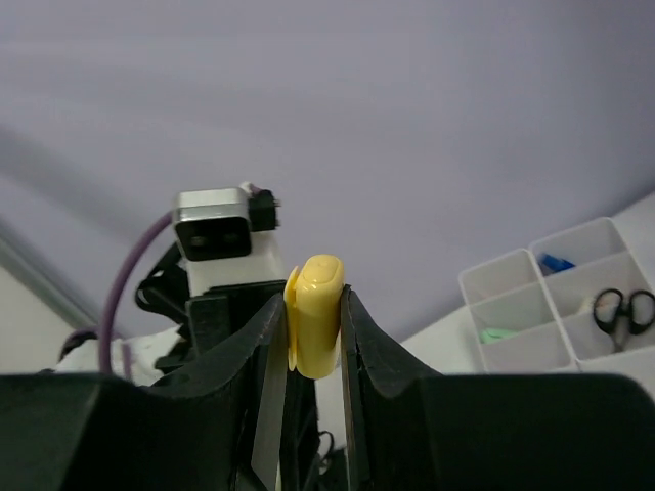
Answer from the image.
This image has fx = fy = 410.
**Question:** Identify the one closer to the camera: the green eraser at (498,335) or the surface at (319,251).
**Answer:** The green eraser at (498,335).

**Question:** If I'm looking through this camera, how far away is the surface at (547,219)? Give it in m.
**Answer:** 0.687 m.

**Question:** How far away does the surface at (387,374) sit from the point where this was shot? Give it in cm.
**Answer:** 7.4 cm.

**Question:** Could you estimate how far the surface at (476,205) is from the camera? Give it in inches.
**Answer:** 26.4 in.

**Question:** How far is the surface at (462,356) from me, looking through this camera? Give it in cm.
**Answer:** 62.2 cm.

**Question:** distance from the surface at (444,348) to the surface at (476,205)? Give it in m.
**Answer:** 0.242 m.

